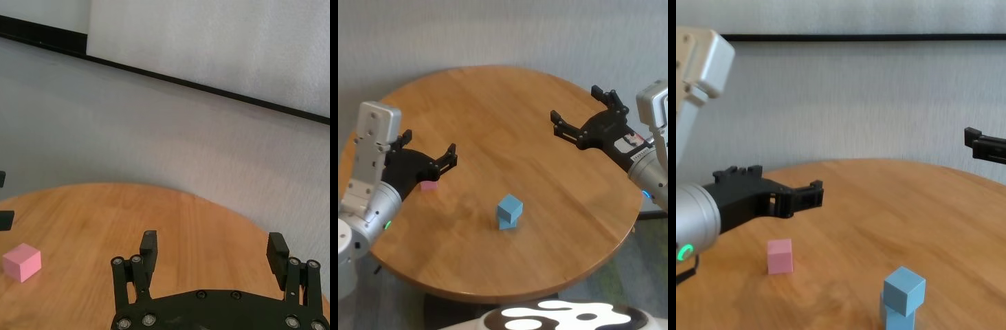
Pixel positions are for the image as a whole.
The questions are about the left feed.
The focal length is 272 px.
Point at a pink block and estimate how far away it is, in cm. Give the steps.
Location: (21, 261)
Endpoints: (13, 248), (31, 275)
Span in the image = √((31 − 13)² + (275 − 248)²) = 32 px
Real span ≈ 4.2 cm
Depth = focal length × real span / span in the image = 272 × 4.2 / 32 = 35.7 cm
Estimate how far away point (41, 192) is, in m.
0.529
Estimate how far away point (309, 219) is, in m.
0.534
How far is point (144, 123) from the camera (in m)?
0.645
